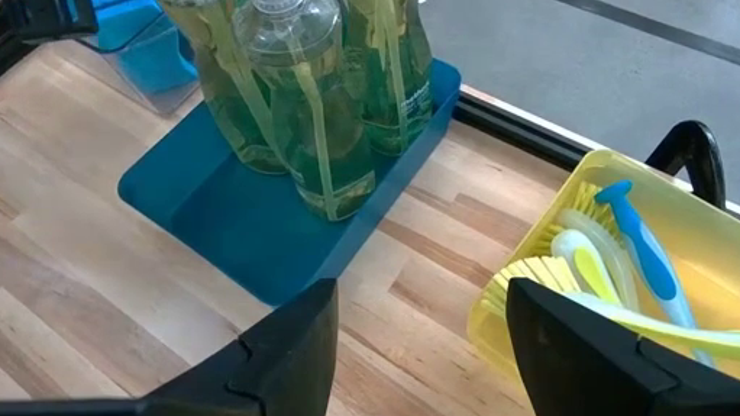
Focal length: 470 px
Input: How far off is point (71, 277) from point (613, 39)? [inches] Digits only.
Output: 71
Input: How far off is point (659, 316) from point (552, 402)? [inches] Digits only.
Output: 12
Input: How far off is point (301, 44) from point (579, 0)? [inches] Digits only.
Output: 73
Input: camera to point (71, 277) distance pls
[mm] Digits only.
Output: 420
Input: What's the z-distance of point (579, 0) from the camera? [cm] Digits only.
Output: 175
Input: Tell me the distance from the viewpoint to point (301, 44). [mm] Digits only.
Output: 257
